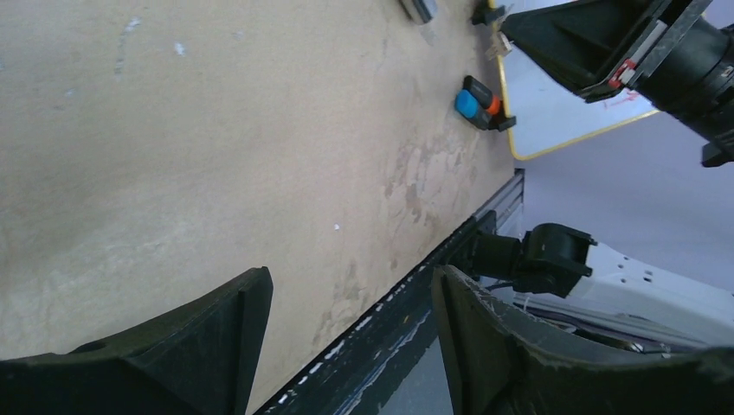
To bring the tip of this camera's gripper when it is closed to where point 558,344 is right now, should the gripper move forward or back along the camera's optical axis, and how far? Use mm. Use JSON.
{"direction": "back", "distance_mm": 76}

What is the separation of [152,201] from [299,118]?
4.28 inches

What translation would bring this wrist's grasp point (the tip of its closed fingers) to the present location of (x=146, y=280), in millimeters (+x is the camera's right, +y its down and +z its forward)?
(-105, 10, 35)

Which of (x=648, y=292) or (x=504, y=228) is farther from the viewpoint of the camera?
(x=504, y=228)

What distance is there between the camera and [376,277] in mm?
362

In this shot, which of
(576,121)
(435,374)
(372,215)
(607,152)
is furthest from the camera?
(607,152)

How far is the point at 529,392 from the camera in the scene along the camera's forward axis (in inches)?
2.64

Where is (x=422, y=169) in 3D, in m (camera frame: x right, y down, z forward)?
(0.055, -0.045, 0.412)

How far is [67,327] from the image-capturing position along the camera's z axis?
15.9 cm

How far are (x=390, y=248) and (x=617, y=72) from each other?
235mm

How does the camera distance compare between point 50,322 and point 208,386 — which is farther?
point 50,322

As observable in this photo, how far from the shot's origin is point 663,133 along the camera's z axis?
60.7 cm

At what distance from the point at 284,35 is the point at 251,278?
0.171 m

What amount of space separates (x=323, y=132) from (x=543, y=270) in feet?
1.100

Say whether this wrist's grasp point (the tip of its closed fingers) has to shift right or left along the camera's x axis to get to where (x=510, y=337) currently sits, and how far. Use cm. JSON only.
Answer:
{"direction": "right", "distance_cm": 3.6}

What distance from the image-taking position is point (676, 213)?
63.0 centimetres

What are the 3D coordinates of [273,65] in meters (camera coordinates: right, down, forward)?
(-0.062, -0.090, 0.229)

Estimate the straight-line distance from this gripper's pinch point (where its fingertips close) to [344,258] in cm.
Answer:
16.9

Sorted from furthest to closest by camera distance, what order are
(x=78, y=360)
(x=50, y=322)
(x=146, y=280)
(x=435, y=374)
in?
(x=435, y=374)
(x=146, y=280)
(x=50, y=322)
(x=78, y=360)

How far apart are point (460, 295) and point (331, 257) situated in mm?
192

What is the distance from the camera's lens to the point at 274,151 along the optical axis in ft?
0.786

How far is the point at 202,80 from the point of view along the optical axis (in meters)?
0.194

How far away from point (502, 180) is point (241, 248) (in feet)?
1.781

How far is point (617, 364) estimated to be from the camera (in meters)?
0.043

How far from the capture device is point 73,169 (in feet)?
0.503

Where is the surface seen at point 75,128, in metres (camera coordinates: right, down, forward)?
(-0.123, -0.034, 0.152)

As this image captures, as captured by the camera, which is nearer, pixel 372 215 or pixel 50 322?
pixel 50 322
